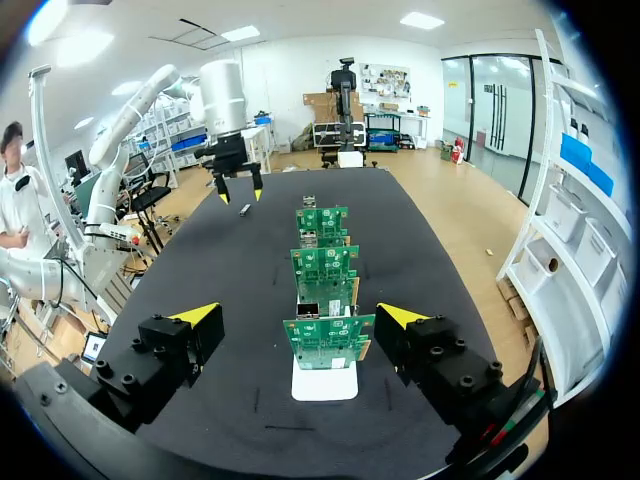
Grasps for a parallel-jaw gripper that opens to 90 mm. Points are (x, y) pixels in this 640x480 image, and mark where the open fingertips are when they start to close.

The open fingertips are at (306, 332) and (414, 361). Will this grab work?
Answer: No

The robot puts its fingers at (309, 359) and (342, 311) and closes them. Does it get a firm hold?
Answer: Yes

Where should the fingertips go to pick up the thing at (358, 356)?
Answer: [[290, 366], [335, 304]]

